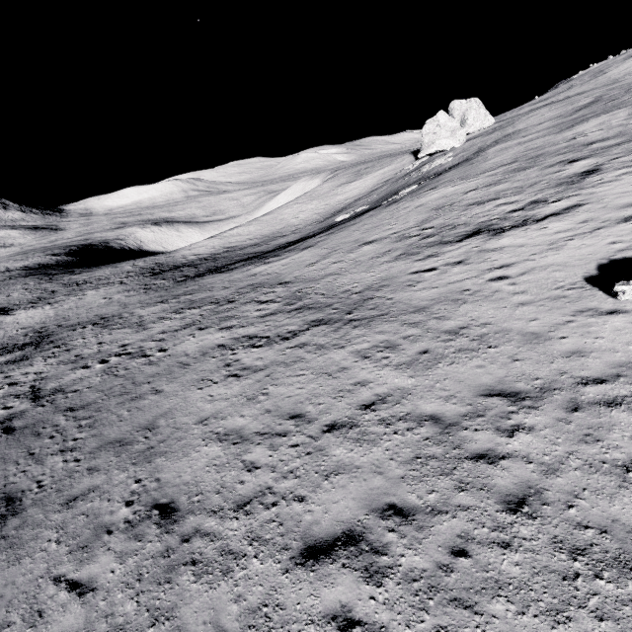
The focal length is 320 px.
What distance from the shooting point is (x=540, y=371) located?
8273 mm

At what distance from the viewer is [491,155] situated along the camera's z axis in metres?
31.3

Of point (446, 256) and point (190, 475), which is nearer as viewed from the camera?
point (190, 475)

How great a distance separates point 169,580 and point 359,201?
4927 centimetres

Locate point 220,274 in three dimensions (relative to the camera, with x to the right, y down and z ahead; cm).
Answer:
(-1013, -446, 3359)

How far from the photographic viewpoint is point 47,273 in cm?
6606

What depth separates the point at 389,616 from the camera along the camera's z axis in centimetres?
507

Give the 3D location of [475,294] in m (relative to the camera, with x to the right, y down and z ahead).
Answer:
(6.19, -0.82, 12.27)

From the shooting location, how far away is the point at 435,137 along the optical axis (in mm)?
49625

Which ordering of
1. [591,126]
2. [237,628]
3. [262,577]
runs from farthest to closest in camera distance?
[591,126] → [262,577] → [237,628]

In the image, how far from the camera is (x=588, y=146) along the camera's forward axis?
71.6 ft

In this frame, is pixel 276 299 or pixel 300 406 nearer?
pixel 300 406

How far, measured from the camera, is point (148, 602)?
6.30 m

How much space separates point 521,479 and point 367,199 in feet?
150

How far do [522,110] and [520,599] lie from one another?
3621 inches

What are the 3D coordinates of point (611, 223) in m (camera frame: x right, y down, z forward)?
(12.06, -3.76, 12.88)

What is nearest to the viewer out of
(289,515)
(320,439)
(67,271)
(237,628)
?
(237,628)

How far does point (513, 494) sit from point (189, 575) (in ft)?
22.1

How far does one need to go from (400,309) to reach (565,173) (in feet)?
50.0

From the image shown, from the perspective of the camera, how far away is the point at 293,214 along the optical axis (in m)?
63.7

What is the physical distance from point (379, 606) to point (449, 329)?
8129mm

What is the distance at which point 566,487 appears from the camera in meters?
5.88

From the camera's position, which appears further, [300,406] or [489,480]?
[300,406]
